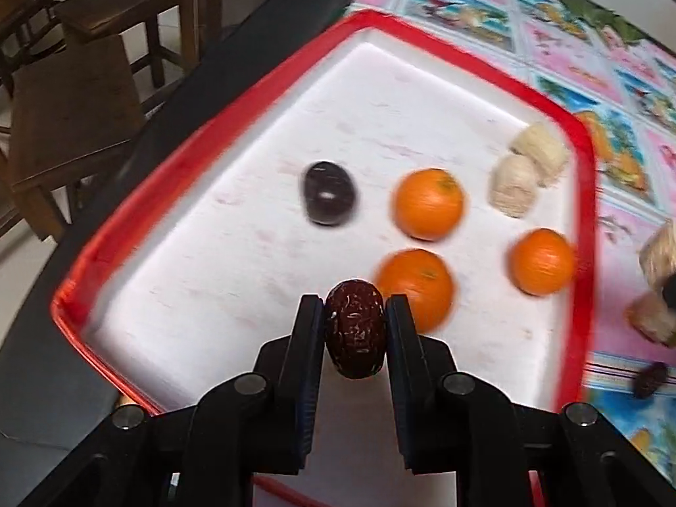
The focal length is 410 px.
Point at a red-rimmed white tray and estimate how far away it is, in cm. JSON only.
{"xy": [216, 140], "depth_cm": 19.0}
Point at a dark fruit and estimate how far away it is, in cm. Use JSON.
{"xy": [328, 193], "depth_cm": 18.3}
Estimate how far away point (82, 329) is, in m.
0.129
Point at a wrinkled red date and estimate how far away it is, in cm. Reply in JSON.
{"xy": [354, 330], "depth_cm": 11.2}
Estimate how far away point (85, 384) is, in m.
0.131
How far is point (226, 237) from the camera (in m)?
0.183
